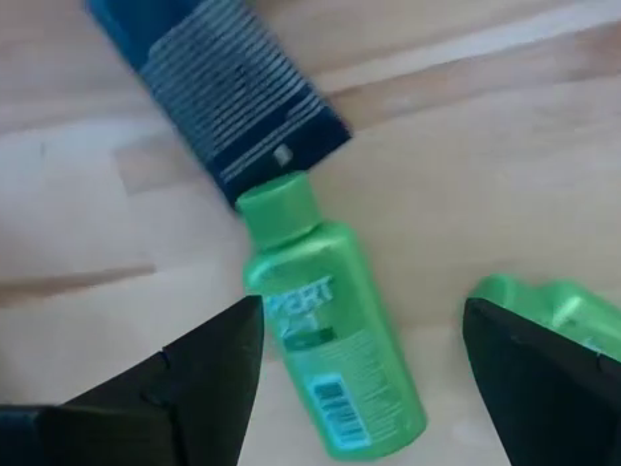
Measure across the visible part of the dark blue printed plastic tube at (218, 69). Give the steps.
Physical size: about 4.1 cm
Edges: (163, 110), (270, 32)
Size in pixels = sqrt((270 - 163)^2 + (110 - 32)^2) = 132 px
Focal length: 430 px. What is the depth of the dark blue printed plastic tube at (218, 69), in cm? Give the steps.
Distance = focal length * physical size / size in pixels = 430 * 4.1 / 132 = 13.4 cm
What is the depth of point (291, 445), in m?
0.199
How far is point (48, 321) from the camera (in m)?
0.173
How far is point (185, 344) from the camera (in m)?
0.076
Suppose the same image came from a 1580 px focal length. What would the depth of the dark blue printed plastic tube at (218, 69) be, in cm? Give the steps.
Distance = focal length * physical size / size in pixels = 1580 * 4.1 / 132 = 49.1 cm
